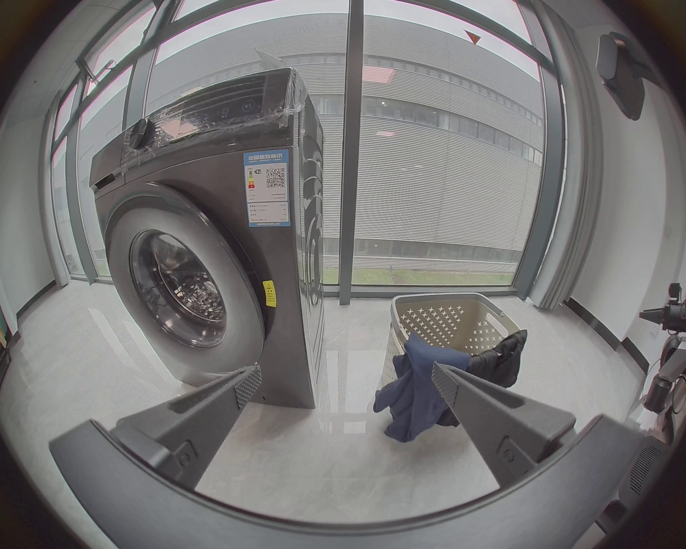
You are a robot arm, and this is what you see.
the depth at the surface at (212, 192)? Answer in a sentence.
Relative to the camera, the surface at (212, 192) sits at a depth of 23 cm.
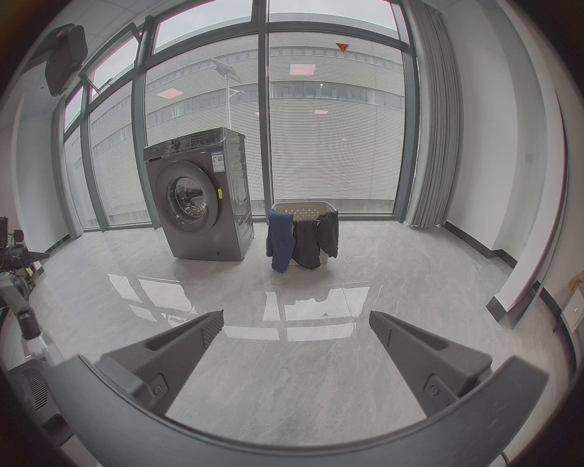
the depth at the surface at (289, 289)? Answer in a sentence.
Relative to the camera, the surface at (289, 289) sits at a depth of 83 cm.
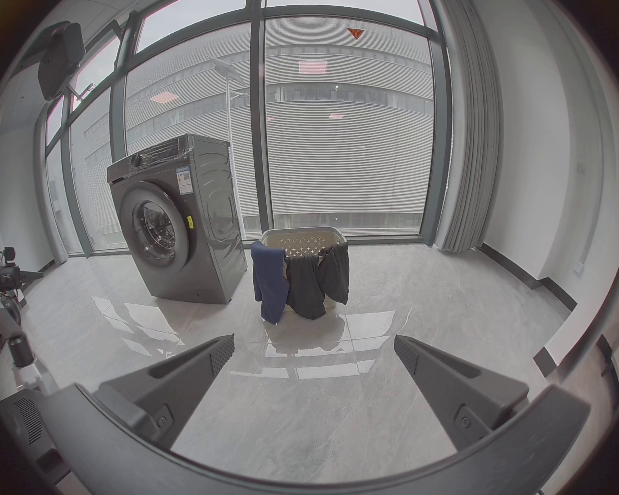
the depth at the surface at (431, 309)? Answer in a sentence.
Relative to the camera, the surface at (431, 309) sits at a depth of 77 cm.
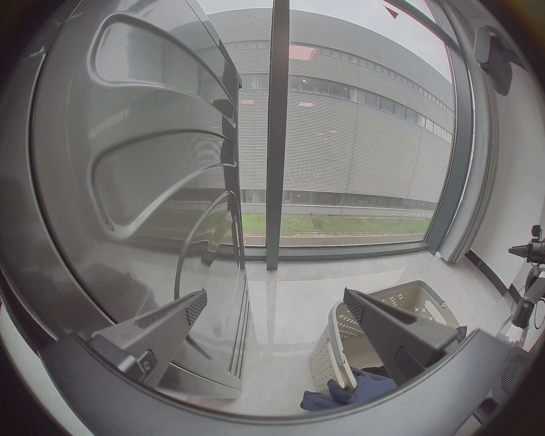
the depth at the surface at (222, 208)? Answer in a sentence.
Relative to the camera, the surface at (222, 208) sits at a depth of 24 cm.
